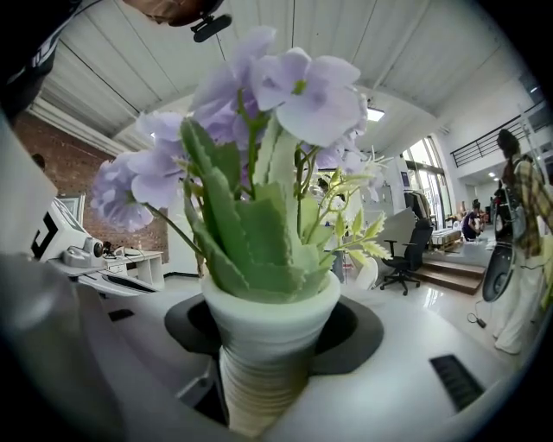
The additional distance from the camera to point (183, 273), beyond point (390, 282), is 1.24 meters.
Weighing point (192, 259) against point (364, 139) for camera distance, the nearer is point (364, 139).
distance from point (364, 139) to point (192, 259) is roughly 4.89 meters
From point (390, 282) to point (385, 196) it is 1.89 meters.
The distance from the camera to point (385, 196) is 2.43 meters.
